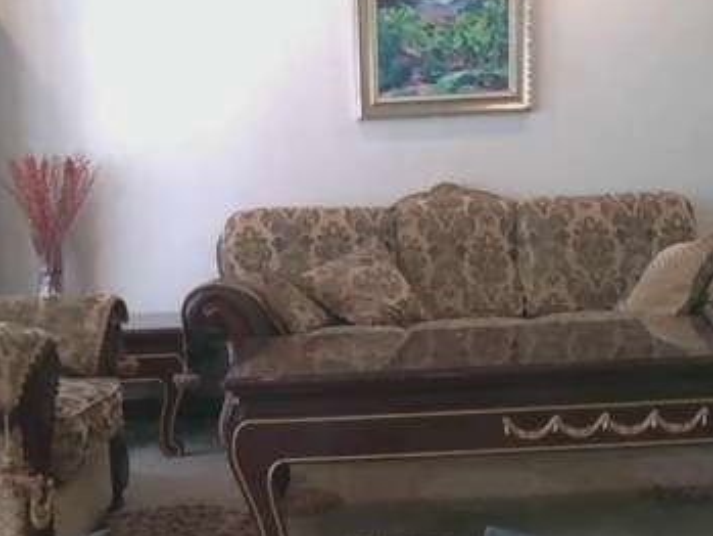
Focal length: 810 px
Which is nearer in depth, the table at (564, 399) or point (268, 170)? The table at (564, 399)
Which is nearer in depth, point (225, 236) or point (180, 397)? Point (180, 397)
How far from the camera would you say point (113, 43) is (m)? 3.79 m
